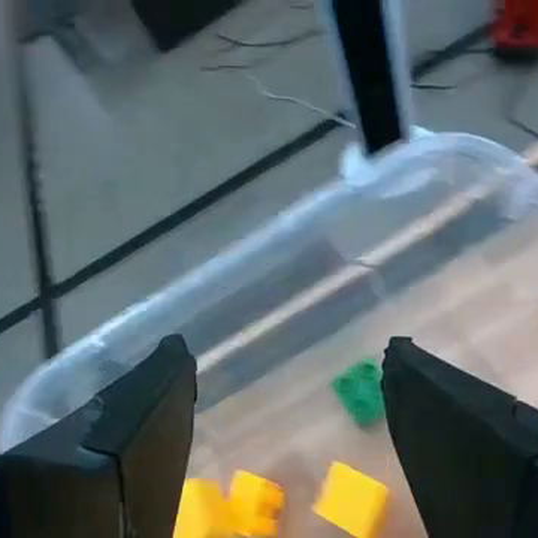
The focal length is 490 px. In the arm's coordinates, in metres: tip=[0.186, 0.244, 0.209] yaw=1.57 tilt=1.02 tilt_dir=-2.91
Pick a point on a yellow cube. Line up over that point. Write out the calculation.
Yellow cube: pixel (353, 501)
Going straight down, the gripper lands at: (400, 517)
Offset right in the picture ≈ -0.020 m
Offset up in the picture ≈ 0.004 m
Picture right, in the arm's axes = (cos(yaw), sin(yaw)) = (cos(1.57), sin(1.57)) = (0.001, 1.000)
Picture up, in the arm's axes = (-sin(yaw), cos(yaw)) = (-1.000, 0.001)
Move = offset right · picture right + offset up · picture up = -0.020 · (0.001, 1.000) + 0.004 · (-1.000, 0.001) = (-0.004, -0.020) m
New position = tip + move = (0.186, 0.244) + (-0.004, -0.020) = (0.182, 0.224) m
Length of the move = √((-0.004)² + (-0.020)²) = 0.02040 m
Lined up before moving (within 0.02 m)? 0.02040 ≥ 0.02, so no
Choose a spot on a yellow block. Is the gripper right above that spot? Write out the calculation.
Yellow block: pixel (257, 498)
Going straight down, the gripper lands at: (400, 517)
Offset right in the picture ≈ -0.078 m
Offset up in the picture ≈ 0.012 m
Picture right, in the arm's axes = (cos(yaw), sin(yaw)) = (cos(1.57), sin(1.57)) = (0.001, 1.000)
Picture up, in the arm's axes = (-sin(yaw), cos(yaw)) = (-1.000, 0.001)
Move = offset right · picture right + offset up · picture up = -0.078 · (0.001, 1.000) + 0.012 · (-1.000, 0.001) = (-0.012, -0.078) m
New position = tip + move = (0.186, 0.244) + (-0.012, -0.078) = (0.174, 0.166) m
Length of the move = √((-0.012)² + (-0.078)²) = 0.079 m
Lined up (within 0.02 m)? 0.079 ≥ 0.02, so no
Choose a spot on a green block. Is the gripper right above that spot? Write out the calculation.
Green block: pixel (356, 386)
Going straight down, the gripper lands at: (400, 517)
Offset right in the picture ≈ -0.013 m
Offset up in the picture ≈ 0.075 m
Picture right, in the arm's axes = (cos(yaw), sin(yaw)) = (cos(1.57), sin(1.57)) = (0.001, 1.000)
Picture up, in the arm's axes = (-sin(yaw), cos(yaw)) = (-1.000, 0.001)
Move = offset right · picture right + offset up · picture up = -0.013 · (0.001, 1.000) + 0.075 · (-1.000, 0.001) = (-0.075, -0.013) m
New position = tip + move = (0.186, 0.244) + (-0.075, -0.013) = (0.111, 0.231) m
Length of the move = √((-0.075)² + (-0.013)²) = 0.076 m
Lined up (within 0.02 m)? 0.076 ≥ 0.02, so no
